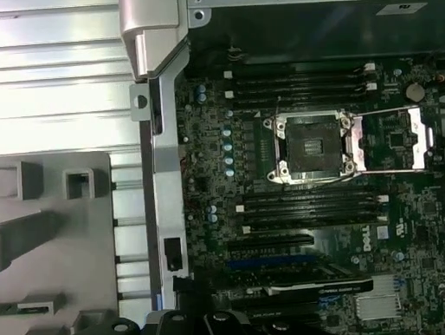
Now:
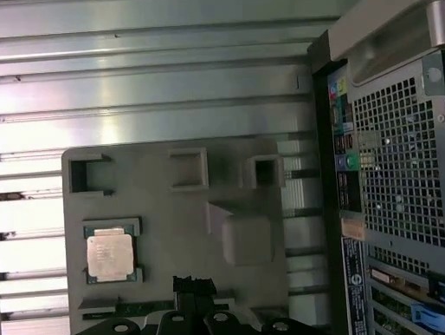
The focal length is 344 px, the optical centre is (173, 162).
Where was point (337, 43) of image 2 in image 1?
hidden
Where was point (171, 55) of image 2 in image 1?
[13, 73]
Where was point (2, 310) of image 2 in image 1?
out of view
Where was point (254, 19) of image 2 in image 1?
[92, 39]
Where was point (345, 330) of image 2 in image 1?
hidden
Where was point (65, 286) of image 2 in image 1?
out of view
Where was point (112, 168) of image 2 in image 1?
out of view
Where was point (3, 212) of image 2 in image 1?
out of view
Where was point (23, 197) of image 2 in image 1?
out of view
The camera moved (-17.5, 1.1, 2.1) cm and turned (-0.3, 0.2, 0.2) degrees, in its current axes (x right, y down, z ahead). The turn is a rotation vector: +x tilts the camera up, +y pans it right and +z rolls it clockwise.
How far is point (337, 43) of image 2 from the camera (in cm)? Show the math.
Match in image 1: hidden, so can't triangulate
Depth by eye ≈ 28.8 cm
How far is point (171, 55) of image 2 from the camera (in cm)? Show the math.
Match in image 1: (13, 73)
Lens distortion: small
Without the rotation = (13, 73) rotated by (0.3, -0.2, -0.2) degrees = (11, 71)
Disparity in x = 11 - 171 = -160 px
Pixels from centre = 11 - 173 = -162 px
Depth = (focal length * move right - pixels from centre * move ahead) / disparity = (344 * (-17.5) - (-162) * 2.1) / (-160) = (-6020 - (-340.2)) / (-160) = -5679.8 / (-160) = 35.5 cm
